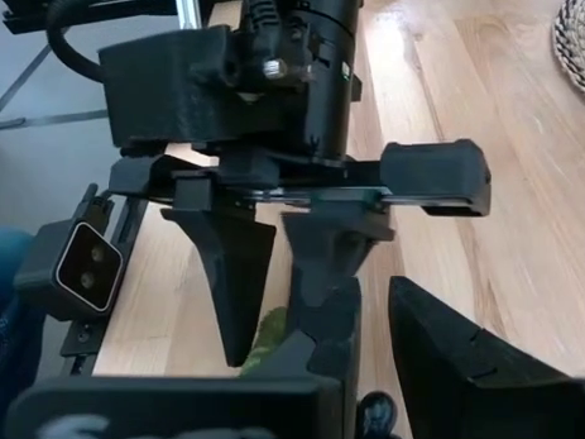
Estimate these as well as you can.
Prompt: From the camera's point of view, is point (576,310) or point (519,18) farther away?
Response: point (519,18)

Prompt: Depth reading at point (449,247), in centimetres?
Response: 24.2 centimeters

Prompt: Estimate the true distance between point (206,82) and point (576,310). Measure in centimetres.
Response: 21.2 centimeters

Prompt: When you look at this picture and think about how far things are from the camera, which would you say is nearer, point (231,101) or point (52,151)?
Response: point (231,101)

